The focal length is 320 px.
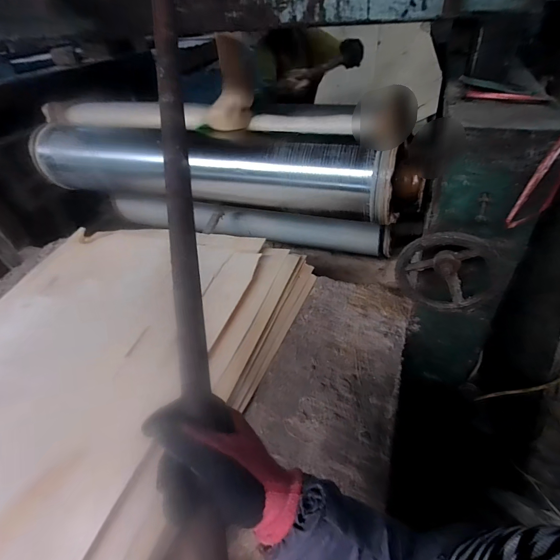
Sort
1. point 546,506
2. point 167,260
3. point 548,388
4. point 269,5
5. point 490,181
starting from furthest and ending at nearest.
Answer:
1. point 546,506
2. point 167,260
3. point 548,388
4. point 269,5
5. point 490,181

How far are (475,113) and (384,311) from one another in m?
0.450

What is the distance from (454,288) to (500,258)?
0.304 feet

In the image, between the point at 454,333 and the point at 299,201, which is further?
the point at 299,201

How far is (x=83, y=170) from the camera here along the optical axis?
3.592 ft

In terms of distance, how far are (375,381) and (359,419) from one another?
84 millimetres

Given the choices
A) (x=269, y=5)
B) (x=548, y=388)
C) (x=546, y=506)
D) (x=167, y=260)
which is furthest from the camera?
(x=546, y=506)

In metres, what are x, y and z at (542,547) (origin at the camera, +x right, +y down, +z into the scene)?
(0.156, 0.158, 0.179)

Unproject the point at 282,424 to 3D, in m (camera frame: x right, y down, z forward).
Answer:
(0.007, 0.269, 0.603)

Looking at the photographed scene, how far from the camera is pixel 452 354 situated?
0.739 meters

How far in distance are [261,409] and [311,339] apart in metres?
0.193

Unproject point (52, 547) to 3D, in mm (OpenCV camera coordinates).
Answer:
(-302, 360, 468)

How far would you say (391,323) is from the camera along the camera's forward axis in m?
0.737

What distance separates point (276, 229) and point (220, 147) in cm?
40.3

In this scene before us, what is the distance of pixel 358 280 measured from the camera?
1329 millimetres

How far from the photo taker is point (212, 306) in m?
0.753

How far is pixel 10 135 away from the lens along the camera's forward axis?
1195mm

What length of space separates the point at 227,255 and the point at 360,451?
573 millimetres

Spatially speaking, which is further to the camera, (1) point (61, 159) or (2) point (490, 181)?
(1) point (61, 159)

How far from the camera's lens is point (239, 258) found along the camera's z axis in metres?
0.881

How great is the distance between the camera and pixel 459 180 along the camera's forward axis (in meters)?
0.472

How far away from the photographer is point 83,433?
572 mm

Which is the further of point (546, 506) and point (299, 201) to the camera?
point (546, 506)
